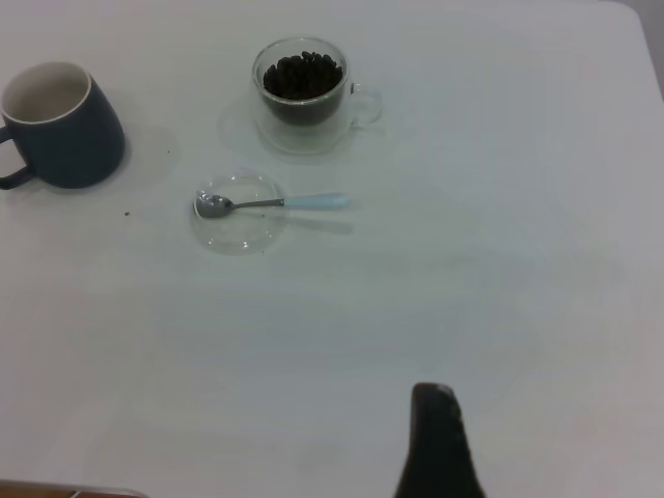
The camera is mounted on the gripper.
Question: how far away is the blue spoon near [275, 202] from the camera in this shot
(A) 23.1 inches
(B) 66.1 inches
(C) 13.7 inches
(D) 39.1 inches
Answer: (A)

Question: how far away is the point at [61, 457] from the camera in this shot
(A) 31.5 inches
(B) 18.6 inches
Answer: (B)

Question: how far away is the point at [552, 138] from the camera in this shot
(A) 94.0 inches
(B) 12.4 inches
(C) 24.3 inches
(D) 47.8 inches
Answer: (C)

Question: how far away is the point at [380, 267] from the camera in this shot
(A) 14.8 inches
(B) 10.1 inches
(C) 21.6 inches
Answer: (C)

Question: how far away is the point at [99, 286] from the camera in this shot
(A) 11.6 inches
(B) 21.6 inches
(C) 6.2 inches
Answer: (B)

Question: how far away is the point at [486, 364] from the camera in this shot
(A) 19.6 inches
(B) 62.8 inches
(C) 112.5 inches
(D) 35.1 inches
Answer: (A)

